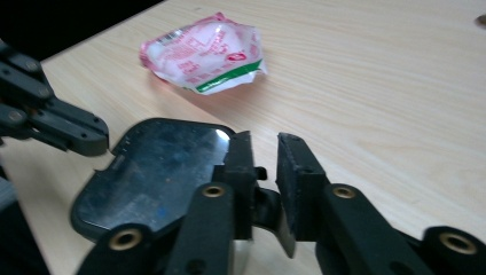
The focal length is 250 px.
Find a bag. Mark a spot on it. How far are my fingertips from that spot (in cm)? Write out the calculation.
Where the fingertips would meet: at (262, 151), depth ≈ 11.2 cm
Bag: at (203, 52), depth ≈ 30.3 cm
Ahead = object depth - fingertip depth = 30.3 - 11.2 = 19.1 cm
Right of the fingertips ≈ -5.6 cm
Down from the fingertips ≈ -11.0 cm
Distance = sqrt(ahead^2 + right^2 + down^2) = sqrt(19.1^2 + (-5.6)^2 + (-11.0)^2) = 22.7 cm
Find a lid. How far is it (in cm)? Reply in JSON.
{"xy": [155, 172], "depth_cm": 13.1}
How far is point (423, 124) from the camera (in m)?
0.227
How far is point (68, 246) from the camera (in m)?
0.201
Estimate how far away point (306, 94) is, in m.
0.275
